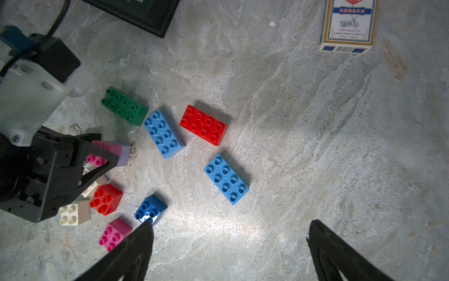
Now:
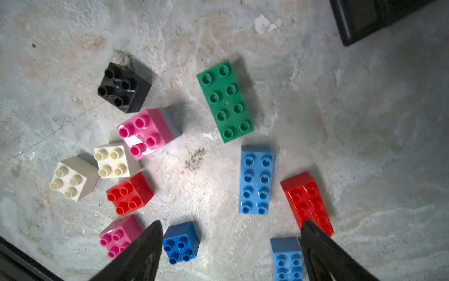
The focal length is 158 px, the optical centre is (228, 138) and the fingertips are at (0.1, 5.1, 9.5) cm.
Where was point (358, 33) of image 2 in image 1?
[159, 28]
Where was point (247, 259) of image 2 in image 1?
[204, 195]
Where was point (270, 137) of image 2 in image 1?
[161, 105]
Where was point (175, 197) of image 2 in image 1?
[135, 185]
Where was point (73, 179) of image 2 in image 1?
[70, 209]
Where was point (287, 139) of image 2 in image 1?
[171, 99]
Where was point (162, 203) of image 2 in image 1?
[130, 195]
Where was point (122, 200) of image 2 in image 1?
[100, 203]
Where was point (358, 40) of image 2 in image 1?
[165, 30]
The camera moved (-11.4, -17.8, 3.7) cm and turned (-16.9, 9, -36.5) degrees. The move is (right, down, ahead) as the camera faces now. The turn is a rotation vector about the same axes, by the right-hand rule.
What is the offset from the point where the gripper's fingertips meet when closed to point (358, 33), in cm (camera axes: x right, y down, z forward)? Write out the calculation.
Same point in image 1: (159, 28)
Lens distortion: small
With the camera's turn undone = (159, 28) rotated by (16.9, -9, 36.5) degrees = (233, -113)
Disparity in y = -113 - 33 = -146 px
Pixels from centre = -113 - 138 = -251 px
Depth = (focal length * move down - pixels from centre * move ahead) / disparity = (158 * (-17.8) - (-251) * 3.7) / (-146) = (-2812.4 - (-928.7)) / (-146) = -1883.7 / (-146) = 12.9 cm
Right of the camera: about 10.6 cm
Down from the camera: about -8.1 cm
From the fingertips = (right, down, depth) - fingertips = (10.6, -8.1, 12.9) - (0.1, 5.1, 9.5) = (10.5, -13.2, 3.4) cm
Between the fingers? no
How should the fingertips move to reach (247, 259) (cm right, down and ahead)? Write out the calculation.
Same point in image 1: (204, 195)
Lens distortion: small
With the camera's turn undone = (204, 195) rotated by (16.9, -9, 36.5) degrees = (165, 118)
Disparity in y = 118 - 259 = -141 px
Pixels from centre = 118 - 138 = -20 px
Depth = (focal length * move down - pixels from centre * move ahead) / disparity = (158 * (-17.8) - (-20) * 3.7) / (-141) = (-2812.4 - (-74)) / (-141) = -2738.4 / (-141) = 19.4 cm
Right of the camera: about 2.2 cm
Down from the camera: about 13.9 cm
From the fingertips = (right, down, depth) - fingertips = (2.2, 13.9, 19.4) - (0.1, 5.1, 9.5) = (2.1, 8.8, 9.9) cm
Between the fingers? no
